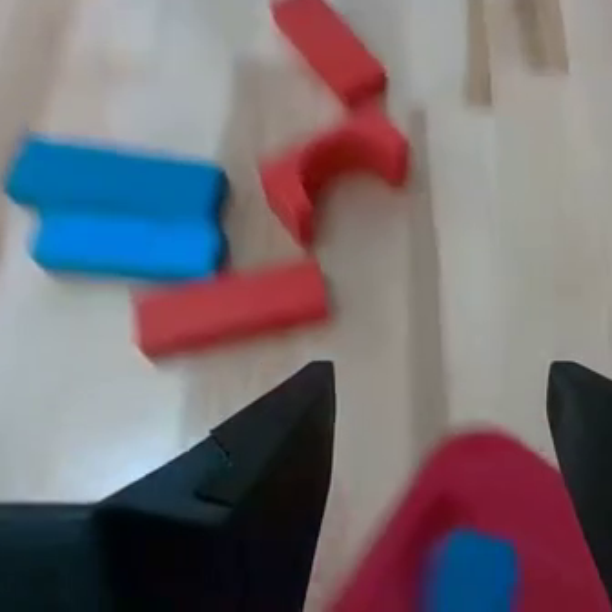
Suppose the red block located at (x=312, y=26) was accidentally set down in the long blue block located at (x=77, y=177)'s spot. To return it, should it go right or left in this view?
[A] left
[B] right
[B]
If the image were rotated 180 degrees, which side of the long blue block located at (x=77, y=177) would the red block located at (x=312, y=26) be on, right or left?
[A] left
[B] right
[A]
